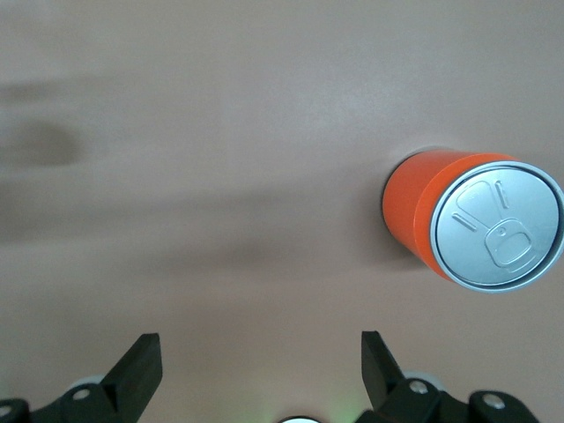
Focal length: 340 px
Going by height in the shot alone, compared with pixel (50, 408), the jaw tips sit higher.
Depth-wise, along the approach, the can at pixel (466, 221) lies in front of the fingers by 243 millimeters.
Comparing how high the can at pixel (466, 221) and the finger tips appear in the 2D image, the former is higher.
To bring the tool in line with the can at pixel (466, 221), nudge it right.
